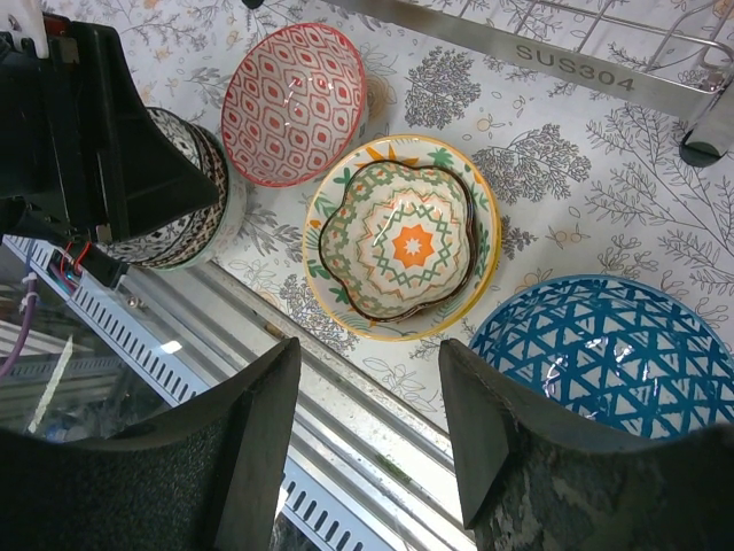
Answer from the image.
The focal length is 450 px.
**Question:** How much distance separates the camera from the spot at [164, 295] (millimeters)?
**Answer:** 416 mm

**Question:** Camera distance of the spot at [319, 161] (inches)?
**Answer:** 13.7 in

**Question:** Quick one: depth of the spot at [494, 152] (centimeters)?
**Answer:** 31.0 cm

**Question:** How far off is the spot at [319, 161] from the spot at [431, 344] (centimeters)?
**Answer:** 16.4 cm

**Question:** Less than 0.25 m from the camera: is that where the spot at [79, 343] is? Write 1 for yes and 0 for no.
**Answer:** 0

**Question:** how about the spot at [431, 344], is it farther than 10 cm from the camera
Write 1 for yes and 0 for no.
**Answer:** 1

